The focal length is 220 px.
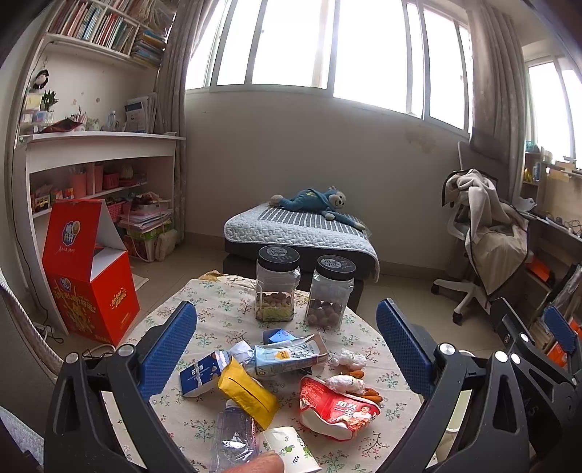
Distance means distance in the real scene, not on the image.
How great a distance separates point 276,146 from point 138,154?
78.4cm

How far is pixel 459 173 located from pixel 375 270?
2.792ft

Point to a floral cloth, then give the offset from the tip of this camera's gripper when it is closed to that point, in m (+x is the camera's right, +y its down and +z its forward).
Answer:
[218, 312], offset (-0.169, 0.143, 0.389)

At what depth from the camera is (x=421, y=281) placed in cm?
135.6

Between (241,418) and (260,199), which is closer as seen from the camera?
(241,418)

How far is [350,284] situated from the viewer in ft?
1.57

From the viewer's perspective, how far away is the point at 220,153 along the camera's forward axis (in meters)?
1.30

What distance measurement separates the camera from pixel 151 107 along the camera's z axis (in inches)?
40.96

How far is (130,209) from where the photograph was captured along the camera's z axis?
3.446ft

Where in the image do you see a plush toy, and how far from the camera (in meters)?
[310,201], 1.063 meters

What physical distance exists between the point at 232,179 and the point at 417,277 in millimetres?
1426

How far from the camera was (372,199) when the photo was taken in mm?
1291

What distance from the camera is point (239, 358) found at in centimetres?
32.7

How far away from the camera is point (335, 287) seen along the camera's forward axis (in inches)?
18.64

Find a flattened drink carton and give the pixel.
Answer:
(287,355)

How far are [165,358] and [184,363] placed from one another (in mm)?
368

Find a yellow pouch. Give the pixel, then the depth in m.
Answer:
(247, 391), 0.264 m

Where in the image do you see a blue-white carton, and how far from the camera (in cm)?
[200, 373], 31.3 cm

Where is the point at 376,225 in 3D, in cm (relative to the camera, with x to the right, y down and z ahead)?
(56.6, -10.0, 134.0)

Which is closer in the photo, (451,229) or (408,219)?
(451,229)

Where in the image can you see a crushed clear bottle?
(232, 437)

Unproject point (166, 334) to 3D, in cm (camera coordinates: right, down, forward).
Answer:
(-5.2, 4.0, 8.1)

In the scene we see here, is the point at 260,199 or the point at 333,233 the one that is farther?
the point at 260,199
